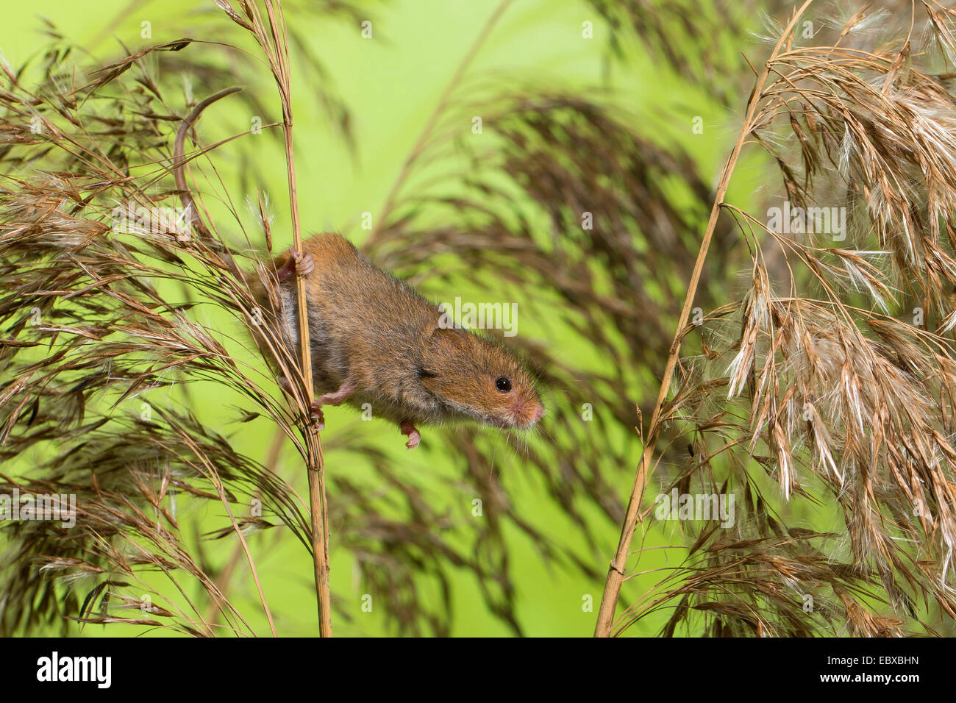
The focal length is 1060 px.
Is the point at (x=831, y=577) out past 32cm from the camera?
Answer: no
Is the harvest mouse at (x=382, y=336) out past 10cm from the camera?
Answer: yes
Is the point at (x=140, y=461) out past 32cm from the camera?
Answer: no
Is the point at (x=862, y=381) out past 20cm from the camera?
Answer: no
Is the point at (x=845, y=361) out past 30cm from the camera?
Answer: no
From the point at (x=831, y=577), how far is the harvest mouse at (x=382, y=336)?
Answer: approx. 9cm
